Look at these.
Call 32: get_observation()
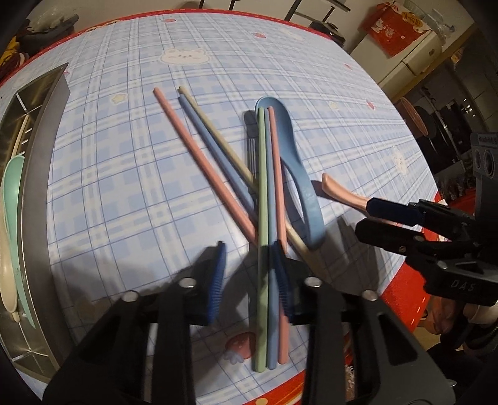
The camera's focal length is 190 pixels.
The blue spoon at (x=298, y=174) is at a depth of 15.2 cm.
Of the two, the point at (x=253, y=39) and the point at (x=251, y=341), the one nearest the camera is the point at (x=251, y=341).
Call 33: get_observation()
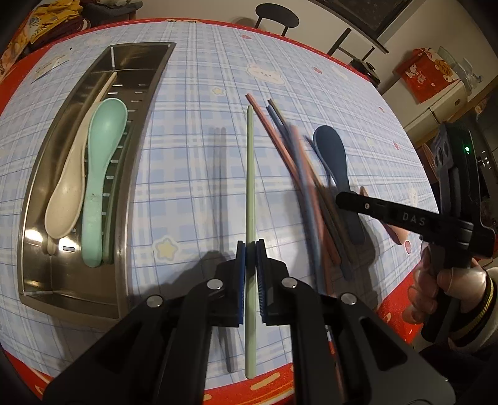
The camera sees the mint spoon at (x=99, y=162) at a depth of 11.3 cm.
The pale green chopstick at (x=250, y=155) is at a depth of 14.9 cm.
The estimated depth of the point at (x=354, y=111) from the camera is 33.2 cm.
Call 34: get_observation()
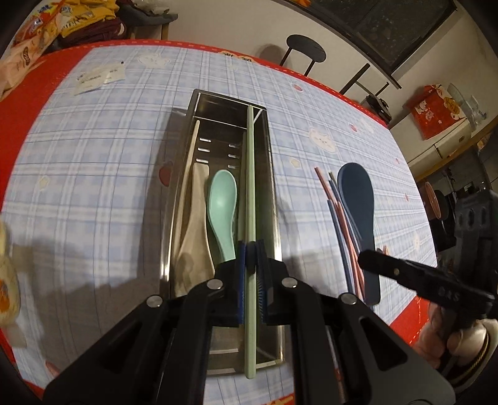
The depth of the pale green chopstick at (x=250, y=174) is 14.6 cm.
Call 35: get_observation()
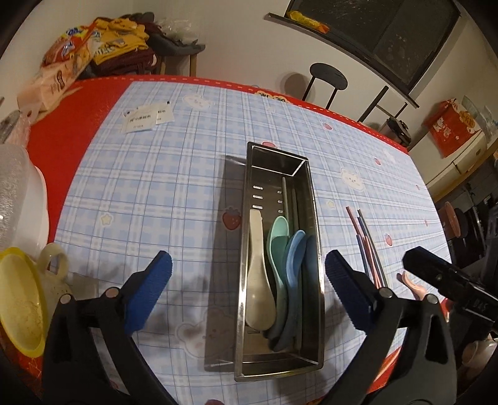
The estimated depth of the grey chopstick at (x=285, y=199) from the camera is 27.7 cm.
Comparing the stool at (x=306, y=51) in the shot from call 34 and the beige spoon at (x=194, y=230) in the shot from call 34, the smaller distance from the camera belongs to the beige spoon.
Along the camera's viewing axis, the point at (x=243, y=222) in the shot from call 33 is 16.0 cm out.
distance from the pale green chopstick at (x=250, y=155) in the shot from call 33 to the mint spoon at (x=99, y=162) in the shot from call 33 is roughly 12.1 cm
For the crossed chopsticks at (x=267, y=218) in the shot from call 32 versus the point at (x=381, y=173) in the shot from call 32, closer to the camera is the crossed chopsticks at (x=267, y=218) in the shot from call 32.
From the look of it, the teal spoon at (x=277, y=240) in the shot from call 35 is 21.5 cm from the camera.
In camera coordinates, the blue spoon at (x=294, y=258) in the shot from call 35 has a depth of 20.7 cm.
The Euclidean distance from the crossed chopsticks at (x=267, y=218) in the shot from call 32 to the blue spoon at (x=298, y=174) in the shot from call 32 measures 4.6 cm.
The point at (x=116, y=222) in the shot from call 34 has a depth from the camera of 14.6 cm.
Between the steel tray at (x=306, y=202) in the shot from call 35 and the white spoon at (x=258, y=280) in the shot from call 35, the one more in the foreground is the white spoon.
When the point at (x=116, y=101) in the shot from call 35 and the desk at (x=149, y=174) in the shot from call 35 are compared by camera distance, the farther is the point at (x=116, y=101) in the shot from call 35.
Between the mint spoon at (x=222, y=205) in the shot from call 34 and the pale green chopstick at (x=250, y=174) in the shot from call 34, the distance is 4.2 cm.
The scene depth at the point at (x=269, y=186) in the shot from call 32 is 14.3 cm.
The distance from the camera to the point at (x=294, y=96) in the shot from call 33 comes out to 26.1 cm.
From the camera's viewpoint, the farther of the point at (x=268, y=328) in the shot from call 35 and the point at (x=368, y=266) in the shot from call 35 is the point at (x=368, y=266) in the shot from call 35.
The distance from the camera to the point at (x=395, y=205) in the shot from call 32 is 13.8 cm.
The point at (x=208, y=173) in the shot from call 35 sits 26.2 cm from the camera.
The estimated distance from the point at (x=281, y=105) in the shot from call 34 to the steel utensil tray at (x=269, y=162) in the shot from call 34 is 19.3 cm.
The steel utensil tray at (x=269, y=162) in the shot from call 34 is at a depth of 19.2 cm.
